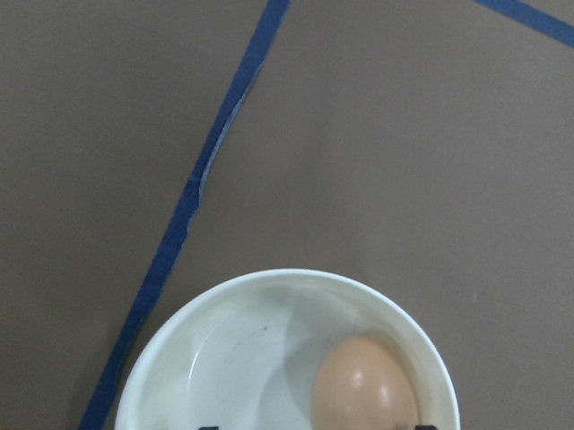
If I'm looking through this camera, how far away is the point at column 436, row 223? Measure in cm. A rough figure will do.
20 centimeters.
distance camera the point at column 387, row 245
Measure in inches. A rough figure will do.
8 inches.
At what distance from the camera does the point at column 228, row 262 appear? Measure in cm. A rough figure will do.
19 centimeters.
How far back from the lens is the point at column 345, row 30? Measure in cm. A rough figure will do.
20 centimeters.
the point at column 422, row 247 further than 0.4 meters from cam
Nope.
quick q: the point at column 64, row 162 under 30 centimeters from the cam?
Yep.
